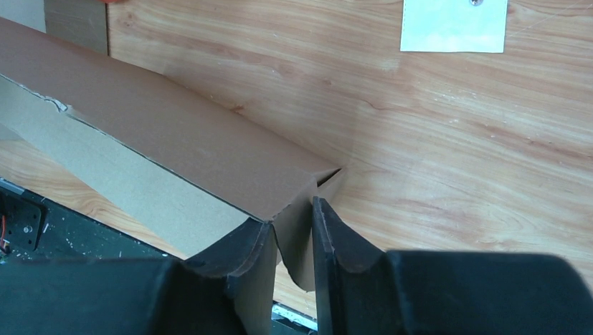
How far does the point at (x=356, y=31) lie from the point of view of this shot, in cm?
Approx. 32.6cm

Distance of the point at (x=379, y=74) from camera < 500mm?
Yes

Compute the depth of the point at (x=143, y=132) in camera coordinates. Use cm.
Approx. 17.9cm

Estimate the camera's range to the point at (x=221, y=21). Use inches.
Approx. 14.3in

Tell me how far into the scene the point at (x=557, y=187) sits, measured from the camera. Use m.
Approx. 0.288m

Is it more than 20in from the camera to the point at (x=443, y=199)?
No

